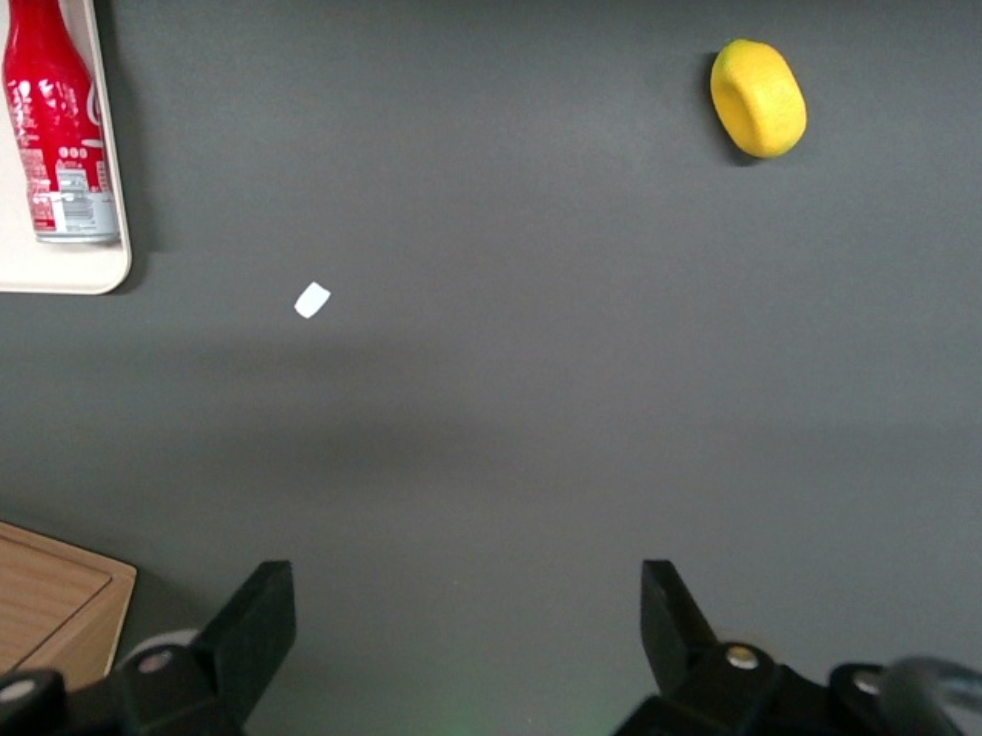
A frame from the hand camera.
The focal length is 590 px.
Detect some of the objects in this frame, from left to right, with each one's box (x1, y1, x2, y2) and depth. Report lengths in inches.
1. white tray: [0, 0, 130, 294]; 18.7 in
2. wooden box: [0, 523, 137, 690]; 18.9 in
3. red bottle: [3, 0, 120, 242]; 15.8 in
4. small white eraser: [295, 282, 331, 319]; 19.0 in
5. yellow lemon: [710, 38, 807, 158]; 15.9 in

